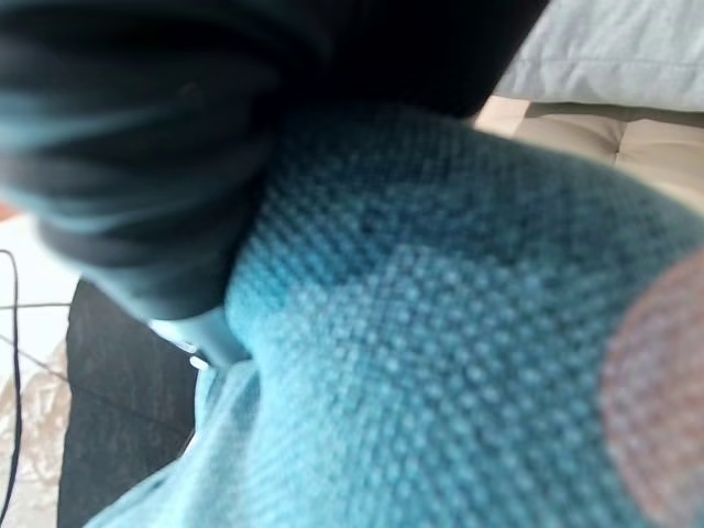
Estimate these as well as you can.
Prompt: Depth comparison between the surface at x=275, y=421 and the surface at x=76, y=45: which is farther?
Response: the surface at x=275, y=421

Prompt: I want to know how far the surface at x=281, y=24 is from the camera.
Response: 4.6 centimetres

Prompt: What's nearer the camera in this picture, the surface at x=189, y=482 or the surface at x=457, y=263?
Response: the surface at x=457, y=263

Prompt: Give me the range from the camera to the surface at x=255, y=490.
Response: 6.5 centimetres

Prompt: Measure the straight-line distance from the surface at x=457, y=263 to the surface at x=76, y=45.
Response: 5.3 centimetres

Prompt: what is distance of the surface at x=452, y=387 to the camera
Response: 4.7 centimetres

